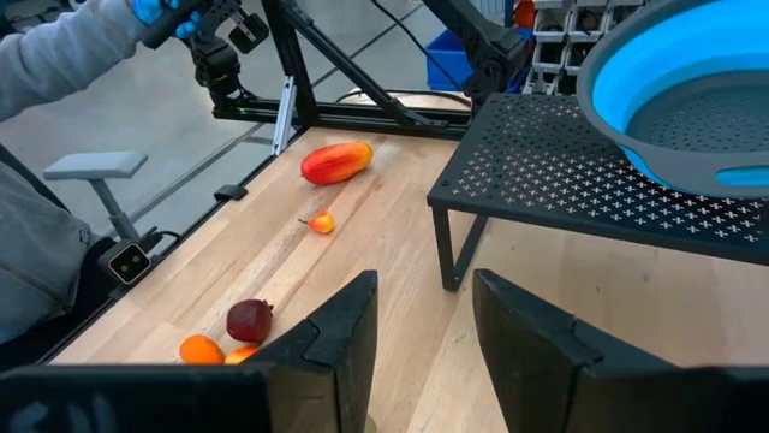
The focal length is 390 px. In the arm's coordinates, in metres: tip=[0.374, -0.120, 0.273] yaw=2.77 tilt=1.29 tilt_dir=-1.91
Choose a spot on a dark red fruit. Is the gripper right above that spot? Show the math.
Dark red fruit: pixel (249, 316)
Going straight down, the gripper lands: below the image
Error right in the image ≈ -0.190 m
Error up in the image ≈ 0.202 m
Image right, in the arm's axes = (cos(yaw), sin(yaw)) = (cos(2.77), sin(2.77)) = (-0.932, 0.363)
Image up, in the arm's axes = (-sin(yaw), cos(yaw)) = (-0.363, -0.932)
Move = error right × image right + error up × image up = -0.190 × (-0.932, 0.363) + 0.202 × (-0.363, -0.932) = (0.104, -0.257) m
New position = tip + move = (0.374, -0.120) + (0.104, -0.257) = (0.478, -0.377) m
Distance to move = √(0.104² + (-0.257)²) = 0.277 m
Lined up (within 0.02 m)? 0.277 ≥ 0.02, so no
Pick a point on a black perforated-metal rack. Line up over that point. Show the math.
Black perforated-metal rack: pixel (537, 172)
Going straight down, the gripper lands: below the image
Error right in the image ≈ 0.122 m
Error up in the image ≈ 0.256 m
Image right, in the arm's axes = (cos(yaw), sin(yaw)) = (cos(2.77), sin(2.77)) = (-0.932, 0.363)
Image up, in the arm's axes = (-sin(yaw), cos(yaw)) = (-0.363, -0.932)
Move = error right × image right + error up × image up = 0.122 × (-0.932, 0.363) + 0.256 × (-0.363, -0.932) = (-0.207, -0.194) m
New position = tip + move = (0.374, -0.120) + (-0.207, -0.194) = (0.167, -0.314) m
Distance to move = √((-0.207)² + (-0.194)²) = 0.284 m
Lined up already (within 0.02 m)? 0.284 ≥ 0.02, so no
